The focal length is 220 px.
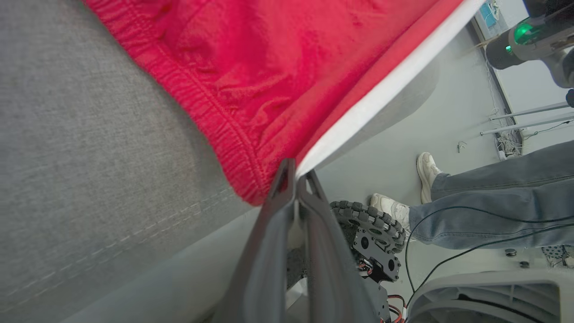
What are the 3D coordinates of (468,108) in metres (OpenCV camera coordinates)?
(1.317, -0.321, 1.551)

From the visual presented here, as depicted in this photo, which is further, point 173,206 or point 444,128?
point 444,128

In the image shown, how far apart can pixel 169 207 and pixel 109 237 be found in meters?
0.03

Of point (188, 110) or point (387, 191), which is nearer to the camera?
point (188, 110)

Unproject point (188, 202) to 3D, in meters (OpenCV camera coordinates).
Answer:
(-0.063, 0.032, 0.137)

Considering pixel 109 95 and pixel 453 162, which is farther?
pixel 453 162

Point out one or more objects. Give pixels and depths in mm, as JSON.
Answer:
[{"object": "white shoe", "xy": [428, 168], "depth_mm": 903}]

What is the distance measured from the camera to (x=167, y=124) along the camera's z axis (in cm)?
12.8

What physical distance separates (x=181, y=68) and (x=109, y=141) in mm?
56

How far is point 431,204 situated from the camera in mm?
679

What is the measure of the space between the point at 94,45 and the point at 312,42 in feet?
0.44

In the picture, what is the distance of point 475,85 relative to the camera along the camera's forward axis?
5.916 ft

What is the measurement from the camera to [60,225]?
0.315ft

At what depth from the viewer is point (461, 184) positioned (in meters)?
0.74

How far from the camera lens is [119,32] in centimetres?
11.1

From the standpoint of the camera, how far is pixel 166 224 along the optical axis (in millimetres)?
129

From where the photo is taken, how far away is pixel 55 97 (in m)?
0.10

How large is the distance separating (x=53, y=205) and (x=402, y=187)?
91.9cm
